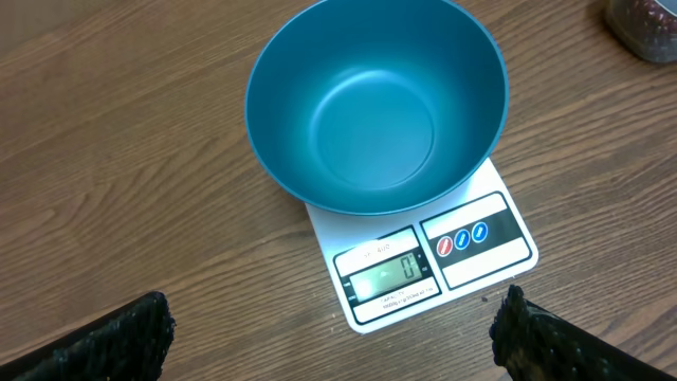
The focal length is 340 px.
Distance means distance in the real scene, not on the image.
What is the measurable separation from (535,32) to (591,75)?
0.067m

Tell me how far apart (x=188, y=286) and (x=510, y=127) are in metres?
0.318

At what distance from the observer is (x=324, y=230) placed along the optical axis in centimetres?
28.0

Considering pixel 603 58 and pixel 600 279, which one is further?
pixel 603 58

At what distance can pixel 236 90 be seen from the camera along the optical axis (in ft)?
1.196

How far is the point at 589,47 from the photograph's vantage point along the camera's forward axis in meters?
0.318

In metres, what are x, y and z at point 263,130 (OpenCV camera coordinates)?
(-0.053, -0.042, 0.242)

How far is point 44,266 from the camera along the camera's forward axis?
331mm

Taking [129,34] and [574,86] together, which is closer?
[574,86]

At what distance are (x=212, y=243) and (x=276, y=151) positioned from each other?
0.123 metres

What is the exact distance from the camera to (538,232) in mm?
273

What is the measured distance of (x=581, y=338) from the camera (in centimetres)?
6.9

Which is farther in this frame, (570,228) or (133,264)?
(133,264)

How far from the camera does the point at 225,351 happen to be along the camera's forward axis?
0.280m

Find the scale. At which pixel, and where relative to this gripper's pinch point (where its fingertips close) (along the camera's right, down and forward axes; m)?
[464,249], offset (0.096, 0.011, 0.166)

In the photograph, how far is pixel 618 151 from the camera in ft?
0.931

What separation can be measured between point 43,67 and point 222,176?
303 mm

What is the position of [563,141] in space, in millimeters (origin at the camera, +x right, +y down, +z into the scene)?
(193, -43, 293)
